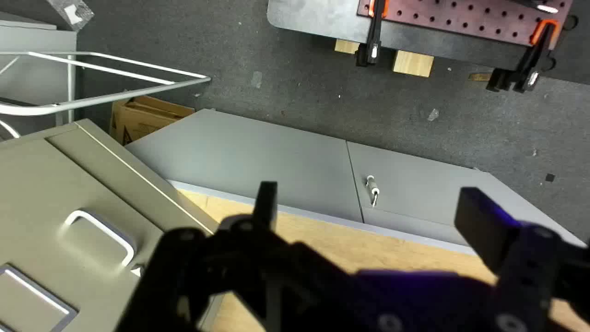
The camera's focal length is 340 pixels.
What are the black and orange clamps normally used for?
They are normally used to hold things firmly in place.
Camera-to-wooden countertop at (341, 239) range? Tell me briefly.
The depth at the wooden countertop at (341, 239) is 62.1 centimeters.
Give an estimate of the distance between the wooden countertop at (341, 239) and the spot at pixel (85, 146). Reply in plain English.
Straight-line distance, the wooden countertop at (341, 239) to the spot at pixel (85, 146): 45.5 centimeters.
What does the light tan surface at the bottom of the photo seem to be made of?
Wood
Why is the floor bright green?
The floor isn't bright green; it is dark grey.
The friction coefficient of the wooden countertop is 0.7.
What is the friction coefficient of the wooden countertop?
0.7
